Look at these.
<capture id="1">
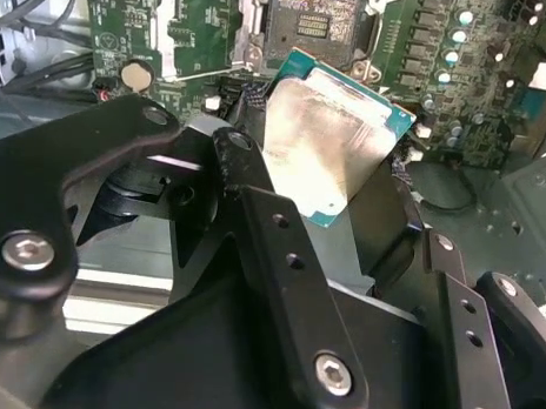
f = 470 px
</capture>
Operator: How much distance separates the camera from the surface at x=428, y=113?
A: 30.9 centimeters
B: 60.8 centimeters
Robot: A: 30.9 centimeters
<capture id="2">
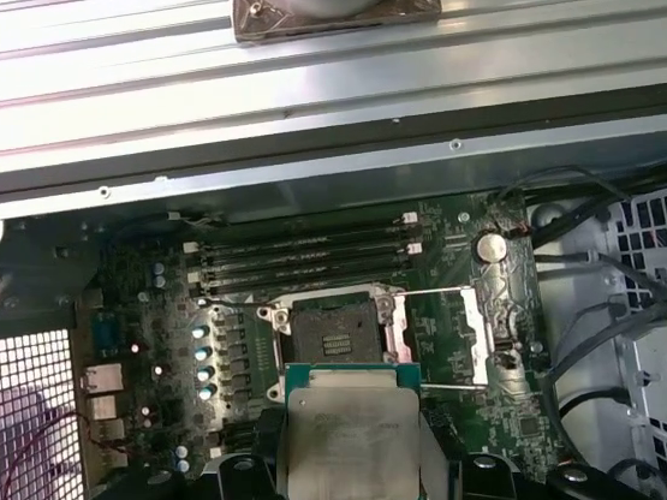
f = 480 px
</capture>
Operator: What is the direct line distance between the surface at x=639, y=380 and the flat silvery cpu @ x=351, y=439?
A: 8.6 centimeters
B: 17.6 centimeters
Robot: B: 17.6 centimeters
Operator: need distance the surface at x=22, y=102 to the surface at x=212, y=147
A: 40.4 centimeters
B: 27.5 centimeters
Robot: B: 27.5 centimeters
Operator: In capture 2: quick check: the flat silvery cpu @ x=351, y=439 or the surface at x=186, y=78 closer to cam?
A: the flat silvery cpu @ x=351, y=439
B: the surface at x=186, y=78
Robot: A: the flat silvery cpu @ x=351, y=439
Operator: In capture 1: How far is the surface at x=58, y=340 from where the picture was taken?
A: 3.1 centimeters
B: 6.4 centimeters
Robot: B: 6.4 centimeters
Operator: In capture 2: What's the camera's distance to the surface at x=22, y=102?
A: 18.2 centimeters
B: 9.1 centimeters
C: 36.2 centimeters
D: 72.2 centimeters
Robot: C: 36.2 centimeters
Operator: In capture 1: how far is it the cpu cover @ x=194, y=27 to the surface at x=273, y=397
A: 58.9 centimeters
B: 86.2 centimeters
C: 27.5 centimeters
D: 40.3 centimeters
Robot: C: 27.5 centimeters
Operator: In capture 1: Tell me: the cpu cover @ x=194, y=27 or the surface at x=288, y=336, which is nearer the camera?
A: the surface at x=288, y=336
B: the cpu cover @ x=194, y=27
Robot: A: the surface at x=288, y=336
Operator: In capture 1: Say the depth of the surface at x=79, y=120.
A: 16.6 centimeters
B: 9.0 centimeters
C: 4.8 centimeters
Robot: B: 9.0 centimeters
